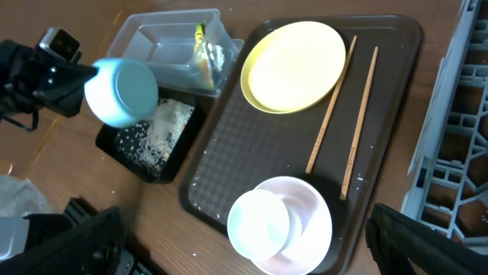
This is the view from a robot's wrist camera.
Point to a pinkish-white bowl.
[316, 227]
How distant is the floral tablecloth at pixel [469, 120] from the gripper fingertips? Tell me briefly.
This image doesn't seem to have a floral tablecloth in it.
